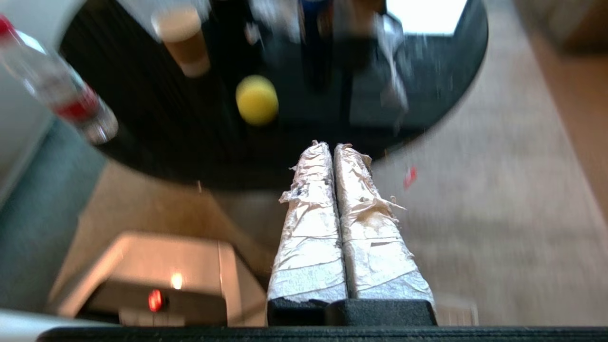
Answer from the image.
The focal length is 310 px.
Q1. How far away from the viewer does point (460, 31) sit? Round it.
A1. Approximately 62 cm.

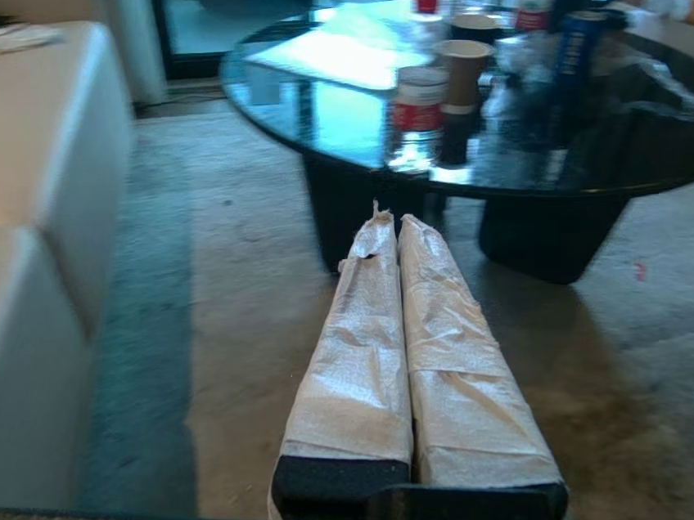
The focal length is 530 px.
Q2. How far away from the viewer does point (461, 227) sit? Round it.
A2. Approximately 135 cm.

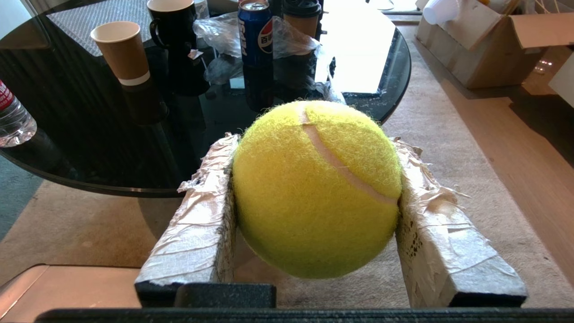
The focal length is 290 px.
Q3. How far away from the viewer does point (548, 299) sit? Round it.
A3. Approximately 73 cm.

